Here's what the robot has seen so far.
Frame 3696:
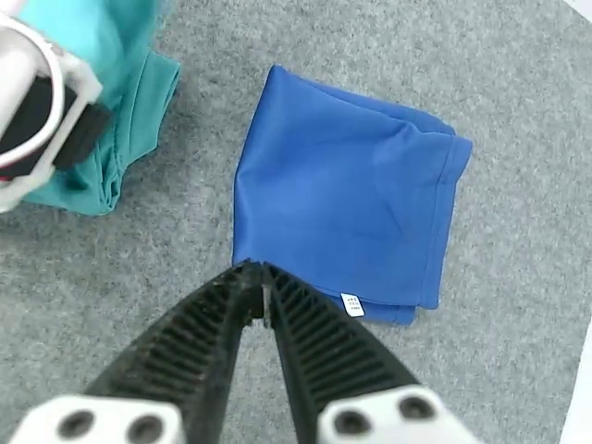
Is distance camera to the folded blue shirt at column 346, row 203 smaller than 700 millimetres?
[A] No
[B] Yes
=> B
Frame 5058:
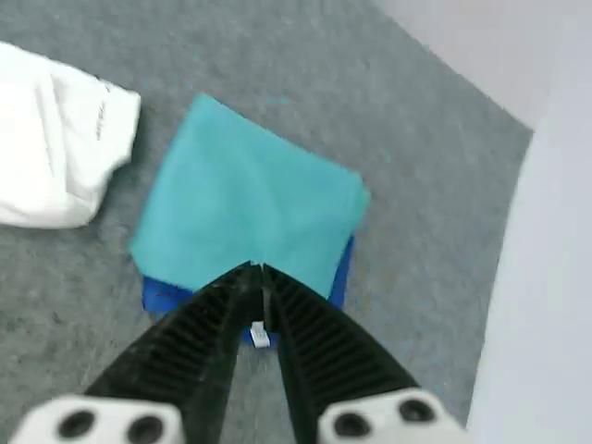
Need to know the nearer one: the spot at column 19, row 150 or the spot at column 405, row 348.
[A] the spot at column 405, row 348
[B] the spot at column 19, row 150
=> B
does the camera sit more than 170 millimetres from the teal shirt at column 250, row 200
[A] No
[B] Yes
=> B
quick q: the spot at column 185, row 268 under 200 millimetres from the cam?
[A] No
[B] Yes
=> A
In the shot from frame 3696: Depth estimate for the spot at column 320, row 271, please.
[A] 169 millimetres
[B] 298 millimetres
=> B
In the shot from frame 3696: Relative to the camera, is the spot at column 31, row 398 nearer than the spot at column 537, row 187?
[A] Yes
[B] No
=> A
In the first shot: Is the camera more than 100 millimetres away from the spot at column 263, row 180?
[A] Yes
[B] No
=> A
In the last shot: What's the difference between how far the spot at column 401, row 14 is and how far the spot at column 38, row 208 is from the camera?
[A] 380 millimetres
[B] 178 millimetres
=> B
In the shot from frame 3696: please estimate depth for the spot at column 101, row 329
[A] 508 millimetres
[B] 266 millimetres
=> B
